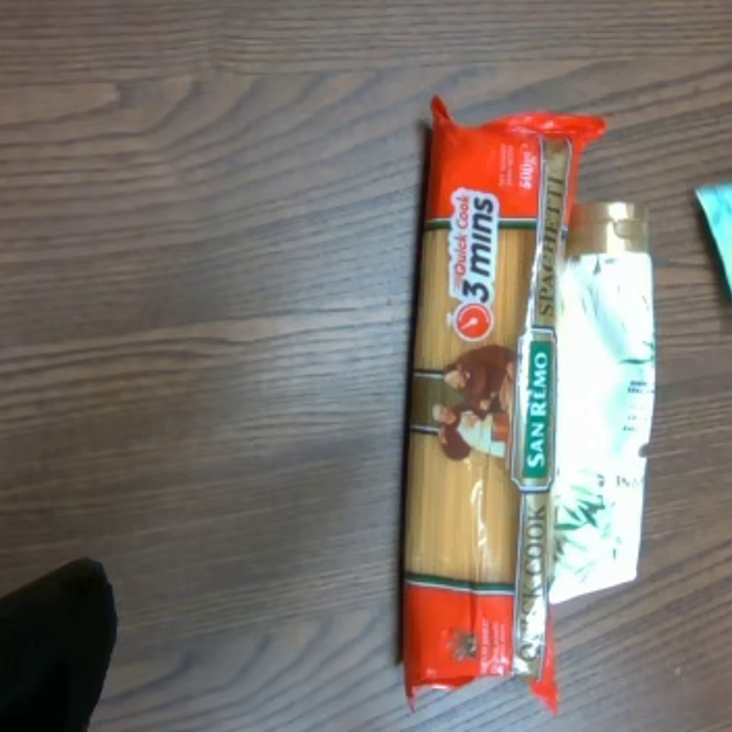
Horizontally, the spaghetti packet near x=479, y=552 is offset from the gripper to the right.
In the gripper's forward direction, the gap from the tips to the spaghetti packet near x=479, y=552 measures 18.9 cm.
